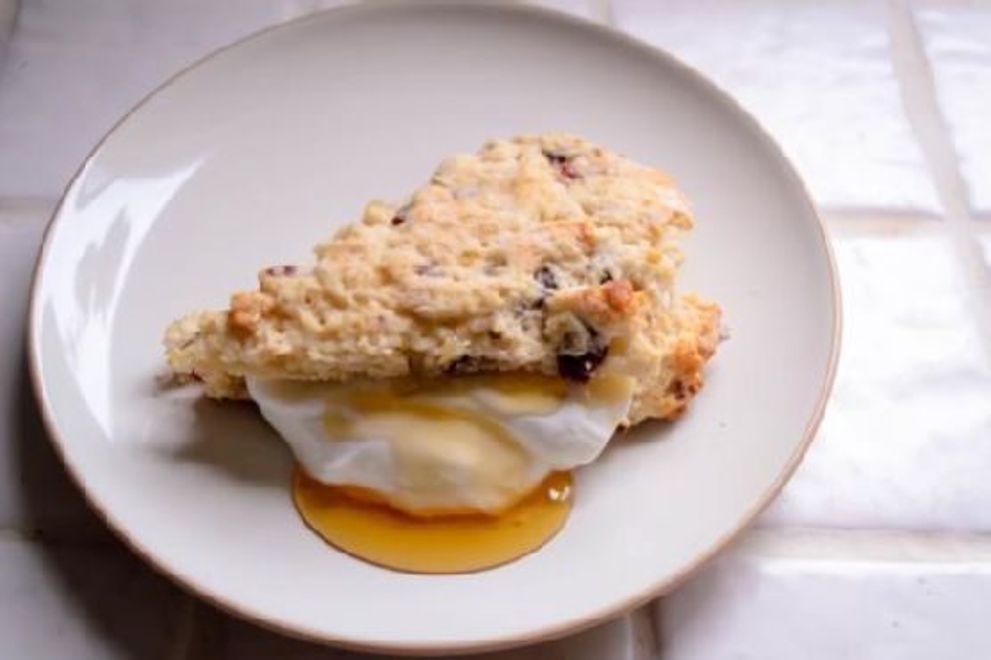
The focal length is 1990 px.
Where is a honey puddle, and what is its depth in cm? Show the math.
Pixel: (432, 532)
Opposite edges: (300, 514), (560, 528)
Apparent size = sqrt((560 - 300)^2 + (528 - 514)^2) = 260 px
Real size: about 5.5 cm
Depth = focal length * real size / apparent size = 1990 * 5.5 / 260 = 42.1 cm
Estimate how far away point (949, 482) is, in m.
0.462
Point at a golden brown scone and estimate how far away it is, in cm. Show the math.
Pixel: (482, 286)
Opposite edges: (166, 334), (679, 254)
Apparent size = sqrt((679 - 166)^2 + (334 - 254)^2) = 519 px
Real size: about 11.0 cm
Depth = focal length * real size / apparent size = 1990 * 11.0 / 519 = 42.2 cm
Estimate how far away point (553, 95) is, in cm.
50.6
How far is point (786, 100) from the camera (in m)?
0.555
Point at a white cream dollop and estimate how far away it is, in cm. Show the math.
Pixel: (444, 436)
Opposite edges: (280, 432), (612, 432)
Apparent size = 612 - 280 = 332 px
Real size: about 6.9 cm
Depth = focal length * real size / apparent size = 1990 * 6.9 / 332 = 41.4 cm
